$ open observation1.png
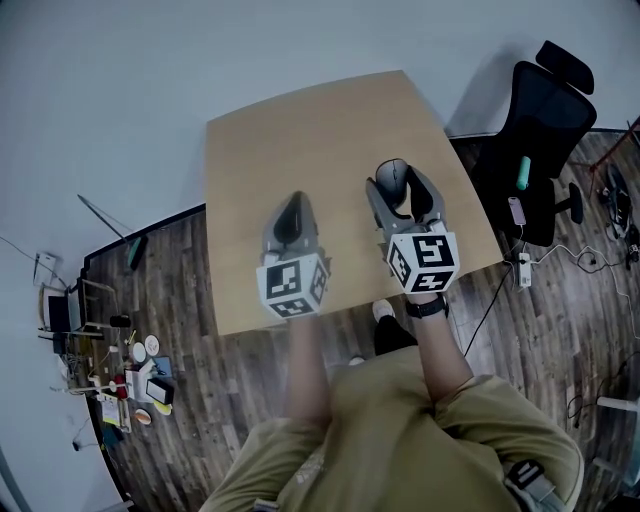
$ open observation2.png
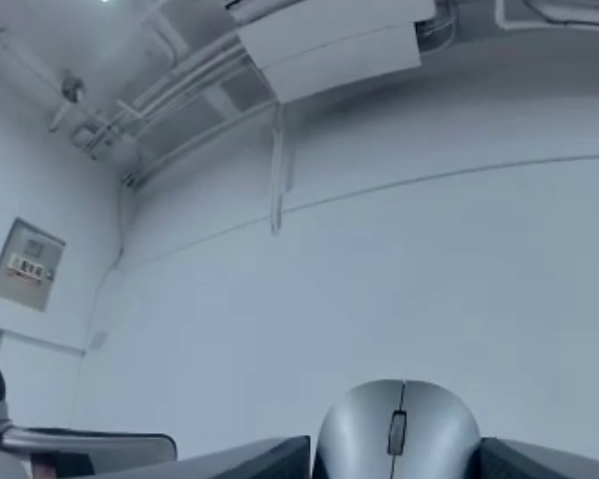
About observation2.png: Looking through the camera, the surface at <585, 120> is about 0.9 metres away.
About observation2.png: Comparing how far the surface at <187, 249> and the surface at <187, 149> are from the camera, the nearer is the surface at <187, 249>.
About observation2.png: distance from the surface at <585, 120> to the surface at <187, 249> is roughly 2.3 metres
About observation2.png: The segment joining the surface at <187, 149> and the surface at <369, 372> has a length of 2.2 metres.
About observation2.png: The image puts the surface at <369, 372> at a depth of 0.8 metres.
